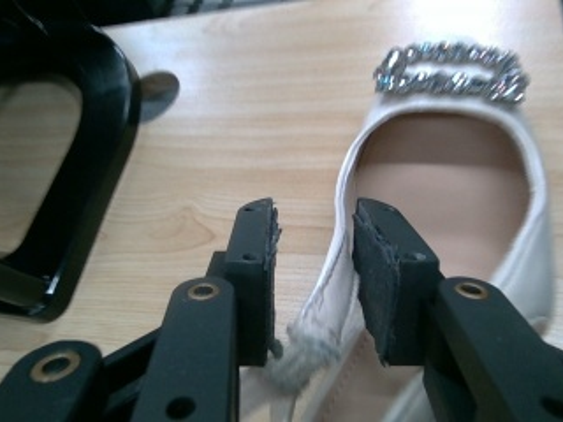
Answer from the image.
**From where this photo was taken, how far away is the surface at (x=169, y=113)?**
Maybe 0.252 m.

**How far does the surface at (x=419, y=308) lie from the point of view of this shot?**
I'd say 0.075 m.

**Which is further into the scene, the surface at (x=150, y=39) or the white shoe at (x=475, y=189)?**
The farther one is the surface at (x=150, y=39).

**Looking at this photo, is the surface at (x=386, y=283) or the surface at (x=62, y=329) farther from where the picture was taken?**
That's the surface at (x=62, y=329).

**Distance of the surface at (x=419, y=308) relative to the white shoe at (x=475, y=189)?**
Looks like 0.115 m.

